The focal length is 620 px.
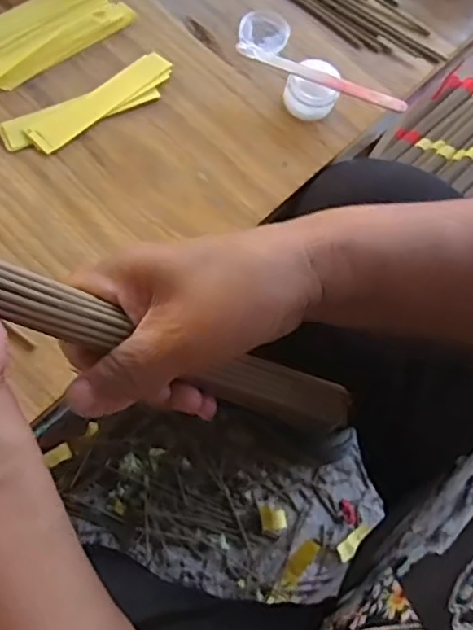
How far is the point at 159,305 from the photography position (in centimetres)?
24.5

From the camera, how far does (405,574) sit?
0.808 feet

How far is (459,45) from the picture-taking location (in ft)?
1.631

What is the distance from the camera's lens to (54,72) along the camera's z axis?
418 millimetres

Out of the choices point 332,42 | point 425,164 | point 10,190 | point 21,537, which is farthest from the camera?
point 425,164

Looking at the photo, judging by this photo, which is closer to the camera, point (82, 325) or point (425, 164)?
point (82, 325)

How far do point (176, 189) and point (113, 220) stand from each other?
0.049 m

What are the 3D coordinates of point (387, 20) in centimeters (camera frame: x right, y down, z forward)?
(11.5, -23.1, 48.9)

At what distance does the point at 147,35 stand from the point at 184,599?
1.276 ft

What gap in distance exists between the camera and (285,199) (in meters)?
0.420

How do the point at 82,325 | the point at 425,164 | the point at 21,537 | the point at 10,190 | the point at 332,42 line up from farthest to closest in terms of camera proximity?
the point at 425,164 → the point at 332,42 → the point at 10,190 → the point at 82,325 → the point at 21,537

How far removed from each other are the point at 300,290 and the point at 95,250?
0.177 metres

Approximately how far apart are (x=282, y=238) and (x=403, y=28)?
320 mm

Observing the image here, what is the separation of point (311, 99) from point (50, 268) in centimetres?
21.4

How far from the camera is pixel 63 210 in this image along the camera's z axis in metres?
0.387

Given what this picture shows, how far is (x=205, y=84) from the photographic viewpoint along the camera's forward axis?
0.443 m

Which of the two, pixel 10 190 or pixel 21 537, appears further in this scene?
pixel 10 190

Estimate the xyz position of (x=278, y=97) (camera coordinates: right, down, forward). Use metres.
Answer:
(0.029, -0.160, 0.449)

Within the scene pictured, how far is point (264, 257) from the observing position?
0.247m

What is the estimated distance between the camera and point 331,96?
432 mm

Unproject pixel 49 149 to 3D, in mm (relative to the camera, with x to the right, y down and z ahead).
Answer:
(-127, -113, 398)

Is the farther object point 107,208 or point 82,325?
point 107,208

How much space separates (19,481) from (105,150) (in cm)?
25.6
